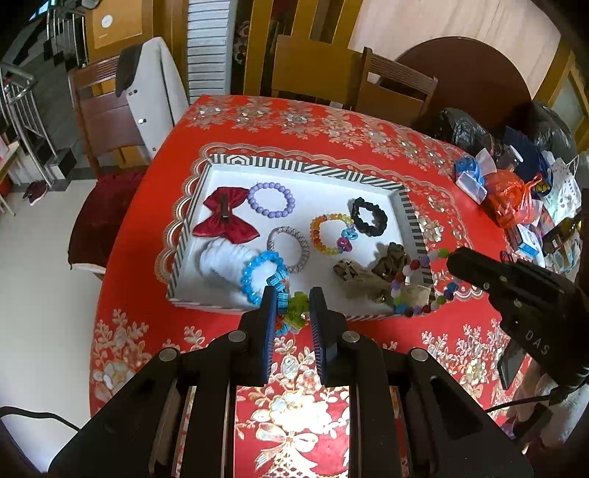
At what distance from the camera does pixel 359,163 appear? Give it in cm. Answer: about 42.1 cm
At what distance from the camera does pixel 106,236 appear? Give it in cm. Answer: about 55.0 cm
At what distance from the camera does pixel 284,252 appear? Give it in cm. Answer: about 28.7 cm
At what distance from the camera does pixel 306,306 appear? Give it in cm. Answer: about 11.7 cm
